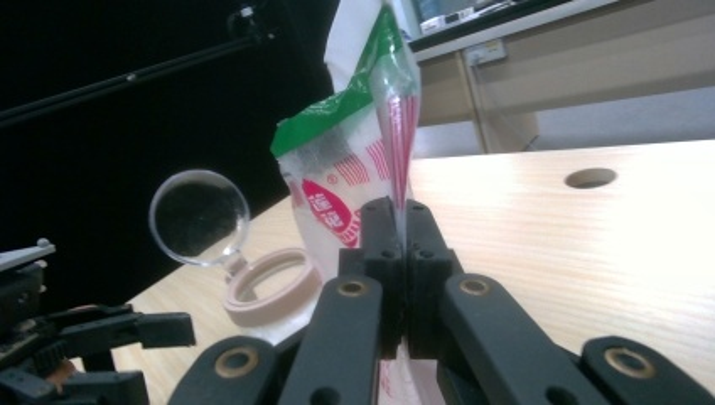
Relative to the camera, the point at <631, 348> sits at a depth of 57 mm.
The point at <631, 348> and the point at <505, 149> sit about 1982 mm from each other.
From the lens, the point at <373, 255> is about 81 mm away.
